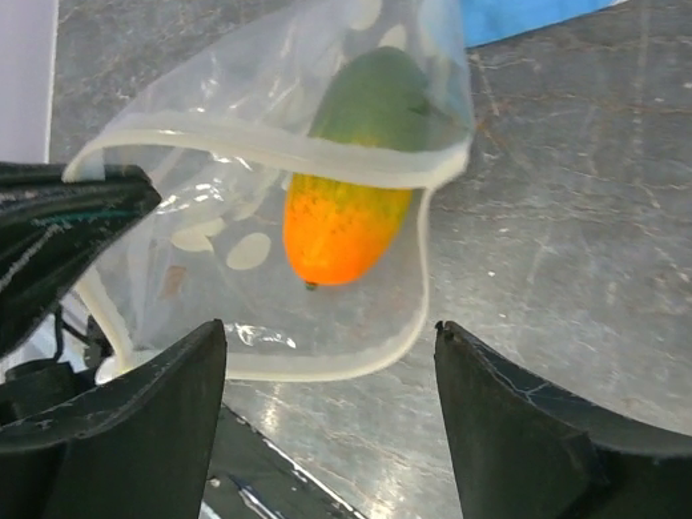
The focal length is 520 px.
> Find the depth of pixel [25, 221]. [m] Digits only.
0.150
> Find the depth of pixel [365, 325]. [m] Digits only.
0.369
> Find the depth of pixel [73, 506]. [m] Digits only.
0.063
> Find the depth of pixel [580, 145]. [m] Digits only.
0.276
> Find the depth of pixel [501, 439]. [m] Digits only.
0.092
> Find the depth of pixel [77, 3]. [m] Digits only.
0.512
